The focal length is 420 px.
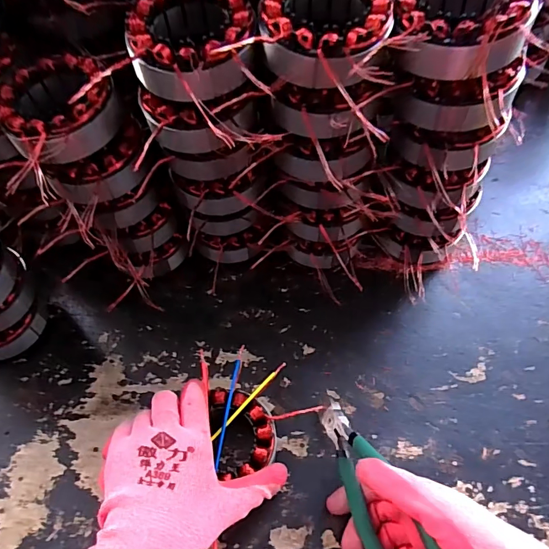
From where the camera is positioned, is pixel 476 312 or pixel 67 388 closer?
pixel 67 388

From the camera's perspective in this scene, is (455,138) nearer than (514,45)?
No

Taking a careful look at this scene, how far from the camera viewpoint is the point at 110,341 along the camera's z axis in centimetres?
42.1

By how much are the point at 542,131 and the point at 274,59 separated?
1.375 ft

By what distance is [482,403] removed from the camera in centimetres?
37.8

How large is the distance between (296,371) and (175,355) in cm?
12.1

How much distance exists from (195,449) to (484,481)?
246 millimetres

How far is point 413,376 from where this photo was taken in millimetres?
395

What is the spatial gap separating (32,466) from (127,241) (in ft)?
0.732

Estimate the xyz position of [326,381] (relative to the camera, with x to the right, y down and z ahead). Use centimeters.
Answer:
(4.9, 10.6, 39.3)

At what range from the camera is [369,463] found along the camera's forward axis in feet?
0.898

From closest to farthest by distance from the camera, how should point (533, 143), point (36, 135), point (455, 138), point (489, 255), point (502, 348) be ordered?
point (36, 135)
point (455, 138)
point (502, 348)
point (489, 255)
point (533, 143)

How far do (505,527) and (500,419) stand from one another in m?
0.146

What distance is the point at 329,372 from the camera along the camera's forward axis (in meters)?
0.398

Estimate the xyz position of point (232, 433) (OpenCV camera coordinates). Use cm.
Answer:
(-3.8, 14.7, 36.2)

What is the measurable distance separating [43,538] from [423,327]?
393mm

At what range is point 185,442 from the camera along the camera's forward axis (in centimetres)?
27.6

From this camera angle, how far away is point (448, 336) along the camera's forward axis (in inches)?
16.51

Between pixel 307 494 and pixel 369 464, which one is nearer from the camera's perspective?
pixel 369 464

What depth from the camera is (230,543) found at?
308 millimetres

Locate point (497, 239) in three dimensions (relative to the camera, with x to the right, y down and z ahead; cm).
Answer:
(24.0, -3.1, 47.7)

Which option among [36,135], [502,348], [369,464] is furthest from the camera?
[502,348]

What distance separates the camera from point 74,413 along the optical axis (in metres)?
0.376
